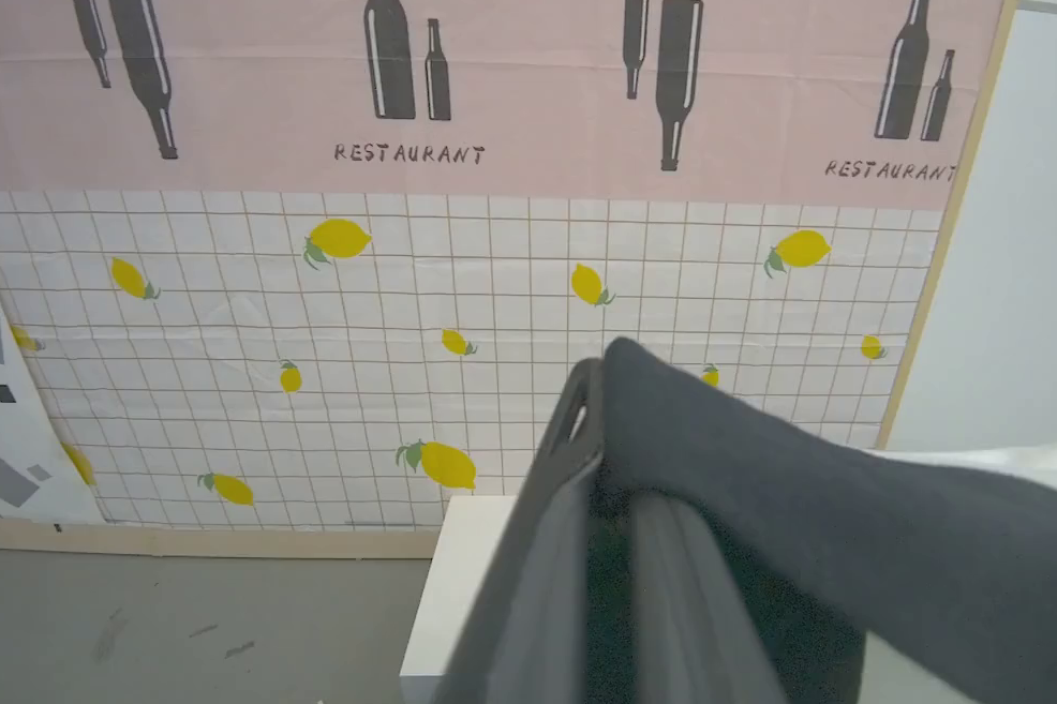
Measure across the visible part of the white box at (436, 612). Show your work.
Actual span ≈ 28.7 cm
Edges: (402, 695), (485, 496)
Span in the image = √((485 - 402)² + (695 - 496)²) = 216 px
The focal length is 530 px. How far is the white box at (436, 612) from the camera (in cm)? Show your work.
Depth = focal length · actual span / span in the image = 530 · 28.7 / 216 = 70.4 cm
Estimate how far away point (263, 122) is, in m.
0.592
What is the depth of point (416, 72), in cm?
58.0
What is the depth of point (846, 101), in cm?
61.5
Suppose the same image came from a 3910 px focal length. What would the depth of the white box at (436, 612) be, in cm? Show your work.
Depth = focal length · actual span / span in the image = 3910 · 28.7 / 216 = 519.5 cm
